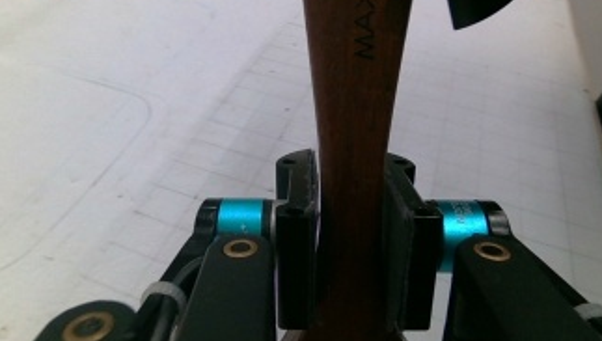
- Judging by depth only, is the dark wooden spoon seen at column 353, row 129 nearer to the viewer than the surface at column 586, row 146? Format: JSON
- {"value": true}
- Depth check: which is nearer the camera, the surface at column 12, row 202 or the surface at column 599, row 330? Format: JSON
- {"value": "surface at column 599, row 330"}
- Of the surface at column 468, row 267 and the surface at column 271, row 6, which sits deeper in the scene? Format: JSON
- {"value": "surface at column 271, row 6"}
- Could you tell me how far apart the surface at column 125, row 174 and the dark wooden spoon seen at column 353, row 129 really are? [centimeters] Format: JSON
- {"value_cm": 18.1}
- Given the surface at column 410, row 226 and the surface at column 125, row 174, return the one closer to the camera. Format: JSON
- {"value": "surface at column 410, row 226"}
